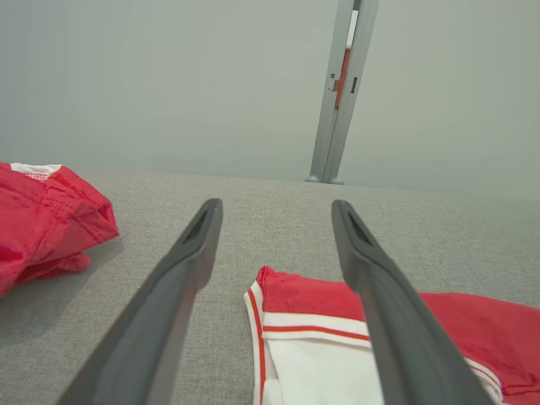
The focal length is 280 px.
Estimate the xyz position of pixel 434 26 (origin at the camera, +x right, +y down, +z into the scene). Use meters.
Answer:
(0.355, -0.379, 0.567)

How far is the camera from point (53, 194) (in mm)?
210

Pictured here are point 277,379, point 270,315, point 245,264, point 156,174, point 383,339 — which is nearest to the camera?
point 383,339

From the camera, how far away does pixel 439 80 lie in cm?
62.5

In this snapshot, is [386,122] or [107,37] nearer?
[107,37]

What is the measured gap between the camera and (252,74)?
0.618 meters

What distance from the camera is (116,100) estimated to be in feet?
2.108

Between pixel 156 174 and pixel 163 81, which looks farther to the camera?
pixel 163 81

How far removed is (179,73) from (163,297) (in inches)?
25.95

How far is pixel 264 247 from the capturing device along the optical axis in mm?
287

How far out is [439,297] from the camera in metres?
0.225

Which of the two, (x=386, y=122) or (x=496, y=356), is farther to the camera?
(x=386, y=122)

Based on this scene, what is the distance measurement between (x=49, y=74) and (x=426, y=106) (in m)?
0.902

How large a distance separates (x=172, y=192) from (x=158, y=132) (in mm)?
385

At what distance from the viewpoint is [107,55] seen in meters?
0.590

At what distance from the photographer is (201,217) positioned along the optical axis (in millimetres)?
93

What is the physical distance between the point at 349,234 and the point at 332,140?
25.77 inches

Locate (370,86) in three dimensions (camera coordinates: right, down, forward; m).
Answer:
(0.237, -0.272, 0.634)

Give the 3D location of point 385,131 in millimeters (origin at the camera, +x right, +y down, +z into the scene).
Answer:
(294, -180, 692)

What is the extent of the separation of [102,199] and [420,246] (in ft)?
1.101

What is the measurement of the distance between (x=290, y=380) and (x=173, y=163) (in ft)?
2.168

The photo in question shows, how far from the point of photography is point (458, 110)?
662 millimetres

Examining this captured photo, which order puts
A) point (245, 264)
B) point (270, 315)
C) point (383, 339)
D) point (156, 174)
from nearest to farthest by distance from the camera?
point (383, 339) < point (270, 315) < point (245, 264) < point (156, 174)
